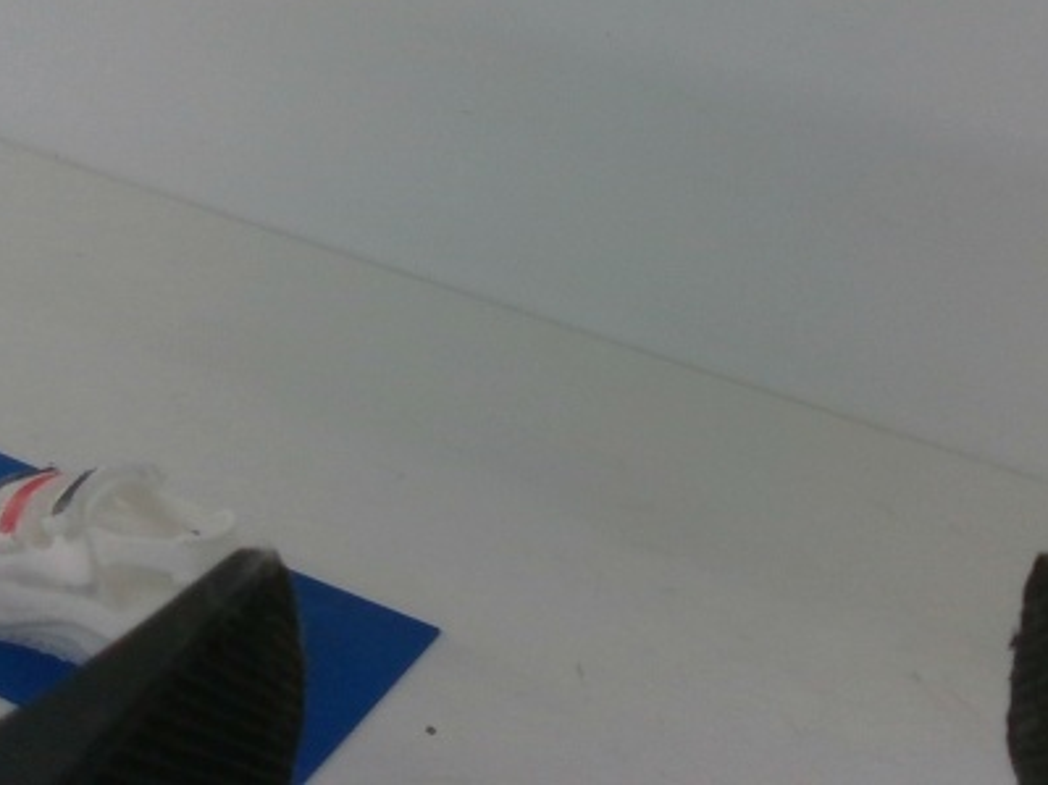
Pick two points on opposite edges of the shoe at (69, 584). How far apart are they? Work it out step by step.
True size ≈ 5.8 cm
Endpoints: (69, 471), (69, 660)
Size in pixels = 660 − 471 = 189 px
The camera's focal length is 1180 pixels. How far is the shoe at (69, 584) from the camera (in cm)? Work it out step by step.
Depth = focal length × true size ÷ size in pixels = 1180 × 5.8 ÷ 189 = 36.2 cm
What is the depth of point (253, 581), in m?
0.103
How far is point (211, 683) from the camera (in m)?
0.091
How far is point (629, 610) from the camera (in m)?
0.450
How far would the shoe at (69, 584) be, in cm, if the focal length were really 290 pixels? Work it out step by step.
Depth = focal length × true size ÷ size in pixels = 290 × 5.8 ÷ 189 = 8.9 cm
